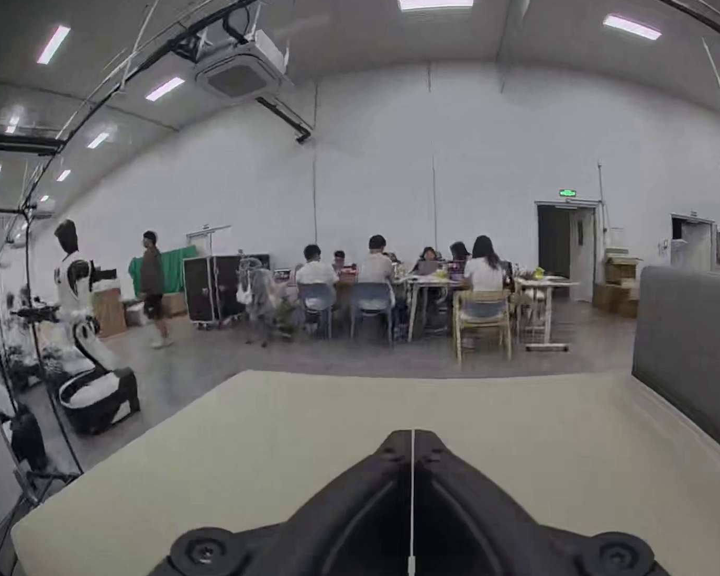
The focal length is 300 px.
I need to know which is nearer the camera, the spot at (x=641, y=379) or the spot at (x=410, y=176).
the spot at (x=641, y=379)
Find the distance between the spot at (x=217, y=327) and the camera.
roughly 5.15 metres
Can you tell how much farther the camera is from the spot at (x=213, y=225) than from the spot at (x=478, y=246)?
roughly 4.41 metres
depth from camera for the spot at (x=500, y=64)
roughly 4.71 metres
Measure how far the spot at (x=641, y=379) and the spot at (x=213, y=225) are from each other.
roughly 8.37 metres
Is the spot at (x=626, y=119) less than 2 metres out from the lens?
no
